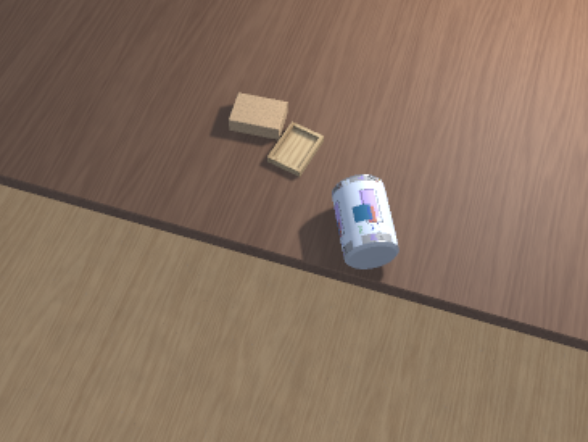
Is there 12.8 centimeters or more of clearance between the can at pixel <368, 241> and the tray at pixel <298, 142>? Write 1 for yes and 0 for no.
0
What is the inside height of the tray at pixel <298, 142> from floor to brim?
0.8 centimeters
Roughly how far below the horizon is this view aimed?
61 degrees
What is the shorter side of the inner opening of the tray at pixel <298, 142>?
4.5 centimeters
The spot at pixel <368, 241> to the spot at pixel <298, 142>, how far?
22.9 centimeters
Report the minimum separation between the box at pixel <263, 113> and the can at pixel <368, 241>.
13.5 centimeters
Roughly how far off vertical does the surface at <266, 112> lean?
90 degrees
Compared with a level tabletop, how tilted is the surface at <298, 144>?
1 degree
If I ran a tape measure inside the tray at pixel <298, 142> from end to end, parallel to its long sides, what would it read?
6.3 centimeters
